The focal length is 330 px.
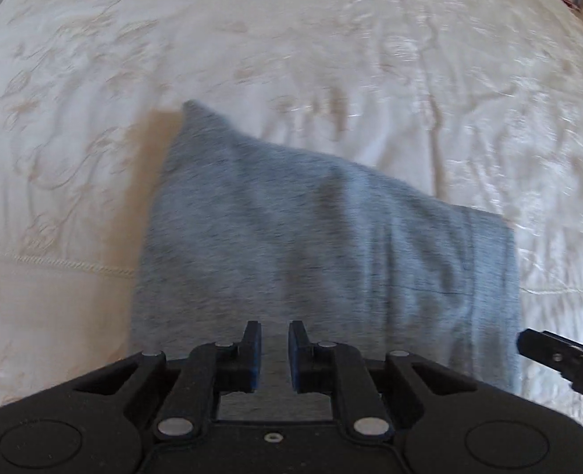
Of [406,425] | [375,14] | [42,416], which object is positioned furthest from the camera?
[375,14]

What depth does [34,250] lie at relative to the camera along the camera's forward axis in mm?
212

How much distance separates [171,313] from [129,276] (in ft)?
0.156

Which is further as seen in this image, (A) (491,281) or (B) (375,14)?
(B) (375,14)

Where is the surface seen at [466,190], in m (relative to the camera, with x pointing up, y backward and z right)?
(0.047, -0.286, 0.171)

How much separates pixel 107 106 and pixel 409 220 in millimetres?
308

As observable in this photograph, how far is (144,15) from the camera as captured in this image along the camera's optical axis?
13.70 inches

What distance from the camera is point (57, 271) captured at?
0.208 metres

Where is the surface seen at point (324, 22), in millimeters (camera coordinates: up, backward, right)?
(284, -367, 45)

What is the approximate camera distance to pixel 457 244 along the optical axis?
243mm

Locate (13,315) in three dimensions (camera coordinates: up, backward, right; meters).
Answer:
(-0.061, -0.186, -0.221)

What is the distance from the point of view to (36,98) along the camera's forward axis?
0.280 metres

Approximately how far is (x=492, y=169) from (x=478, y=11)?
1.339ft

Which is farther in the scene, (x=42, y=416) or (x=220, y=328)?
(x=220, y=328)

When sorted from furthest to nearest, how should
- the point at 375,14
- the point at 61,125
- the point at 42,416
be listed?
the point at 375,14 → the point at 61,125 → the point at 42,416

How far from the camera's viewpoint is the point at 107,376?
7.4cm

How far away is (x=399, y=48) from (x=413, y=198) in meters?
0.243

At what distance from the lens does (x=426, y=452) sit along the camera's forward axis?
0.157ft

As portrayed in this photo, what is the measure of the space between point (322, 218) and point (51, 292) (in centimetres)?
21.5

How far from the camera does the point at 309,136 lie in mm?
295

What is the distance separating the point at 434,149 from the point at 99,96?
1.172 ft

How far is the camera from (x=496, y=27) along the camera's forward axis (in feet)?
1.385

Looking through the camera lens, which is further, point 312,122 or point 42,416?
point 312,122
